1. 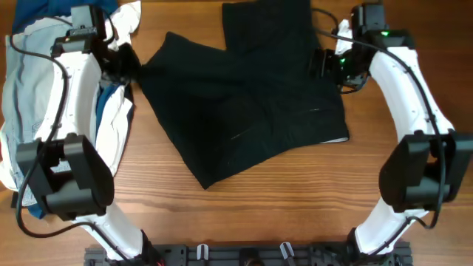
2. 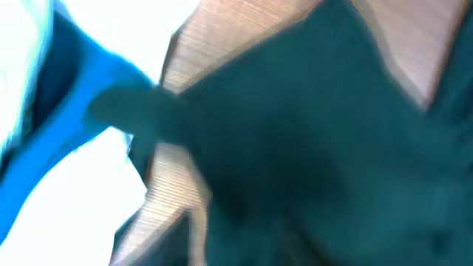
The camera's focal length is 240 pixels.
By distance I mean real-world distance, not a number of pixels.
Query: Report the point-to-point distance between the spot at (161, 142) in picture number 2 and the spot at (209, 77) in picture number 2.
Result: ~70 mm
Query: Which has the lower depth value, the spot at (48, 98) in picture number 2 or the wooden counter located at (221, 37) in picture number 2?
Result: the spot at (48, 98) in picture number 2
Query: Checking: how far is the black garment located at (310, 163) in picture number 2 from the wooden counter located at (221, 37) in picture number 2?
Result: ~147 mm
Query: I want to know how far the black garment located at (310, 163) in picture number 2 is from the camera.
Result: ~241 mm
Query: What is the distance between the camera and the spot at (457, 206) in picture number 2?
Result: ~295 mm
